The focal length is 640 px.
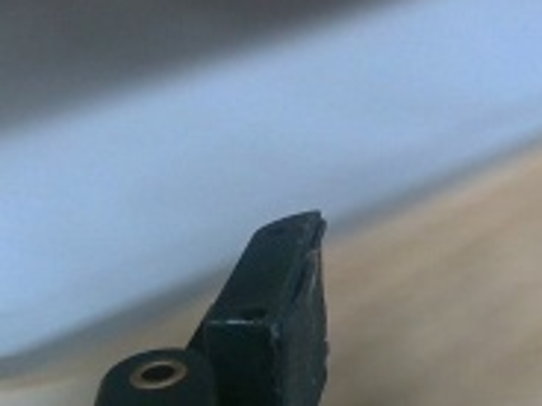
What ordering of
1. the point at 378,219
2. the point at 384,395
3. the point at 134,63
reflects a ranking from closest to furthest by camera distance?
the point at 384,395 → the point at 378,219 → the point at 134,63

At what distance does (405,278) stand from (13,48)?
0.408 feet

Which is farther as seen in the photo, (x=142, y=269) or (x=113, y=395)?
(x=142, y=269)

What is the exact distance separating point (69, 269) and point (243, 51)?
3.16 inches

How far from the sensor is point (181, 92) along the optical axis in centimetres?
18.6

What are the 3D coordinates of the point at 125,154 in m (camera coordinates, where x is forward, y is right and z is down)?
(0.174, -0.036, -0.012)

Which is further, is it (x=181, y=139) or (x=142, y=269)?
(x=181, y=139)

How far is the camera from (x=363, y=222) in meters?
0.168

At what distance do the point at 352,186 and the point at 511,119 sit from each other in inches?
2.12

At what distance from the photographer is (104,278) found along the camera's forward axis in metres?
0.154

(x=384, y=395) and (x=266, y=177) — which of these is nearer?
(x=384, y=395)

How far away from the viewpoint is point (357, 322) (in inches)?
6.15

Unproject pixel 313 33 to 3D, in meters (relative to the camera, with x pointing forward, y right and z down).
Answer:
(0.198, 0.014, -0.051)

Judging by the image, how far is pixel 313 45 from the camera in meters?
0.196

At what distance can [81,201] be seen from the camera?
166 millimetres

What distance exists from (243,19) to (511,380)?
130mm

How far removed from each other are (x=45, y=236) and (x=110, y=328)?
0.028m

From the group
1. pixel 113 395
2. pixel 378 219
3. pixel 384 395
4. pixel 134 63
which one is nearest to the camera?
pixel 113 395

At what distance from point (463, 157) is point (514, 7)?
6.5cm

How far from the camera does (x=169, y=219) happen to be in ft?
0.537

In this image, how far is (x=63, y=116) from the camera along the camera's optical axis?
18.1cm

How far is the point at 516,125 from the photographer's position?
0.586ft

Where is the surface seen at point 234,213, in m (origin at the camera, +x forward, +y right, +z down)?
(0.165, -0.008, 0.003)
